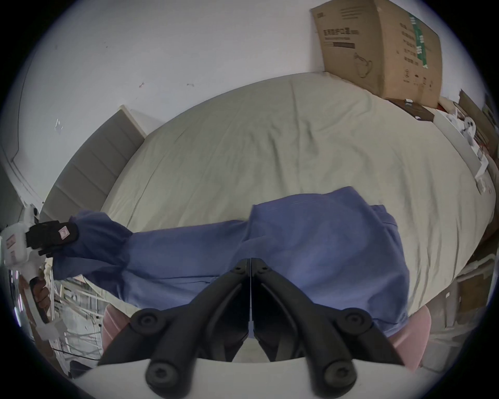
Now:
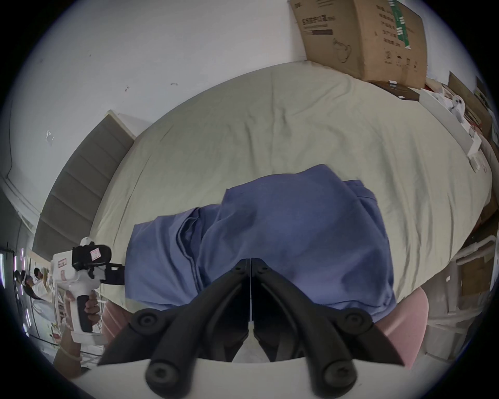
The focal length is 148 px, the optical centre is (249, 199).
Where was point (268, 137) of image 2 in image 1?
[294, 151]
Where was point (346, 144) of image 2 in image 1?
[370, 167]
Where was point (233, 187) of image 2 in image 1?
[260, 203]
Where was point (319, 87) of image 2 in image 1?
[341, 102]
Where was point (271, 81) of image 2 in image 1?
[291, 91]
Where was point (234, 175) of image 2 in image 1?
[259, 189]
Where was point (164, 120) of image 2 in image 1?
[178, 120]
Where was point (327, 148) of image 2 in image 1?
[353, 170]
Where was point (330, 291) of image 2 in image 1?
hidden
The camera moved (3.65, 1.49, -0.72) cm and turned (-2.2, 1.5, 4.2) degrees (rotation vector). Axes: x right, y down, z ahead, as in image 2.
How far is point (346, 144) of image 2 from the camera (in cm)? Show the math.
In image 1: (370, 167)
Lens distortion: too large to triangulate
Depth ~ 21.3 cm
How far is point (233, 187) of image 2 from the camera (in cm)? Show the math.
In image 1: (260, 203)
Lens distortion: small
With the camera's turn undone = (260, 203) rotated by (2.2, -1.5, -4.2) degrees = (256, 197)
Shift in x = 256 - 233 = 23 px
Pixels from centre = 256 - 249 = 7 px
Depth = (focal length * move right - pixels from centre * move ahead) / shift = (148 * 3.65 - 7 * (-0.72)) / 23 = (540.2 - (-5.04)) / 23 = 545.24 / 23 = 23.7 cm
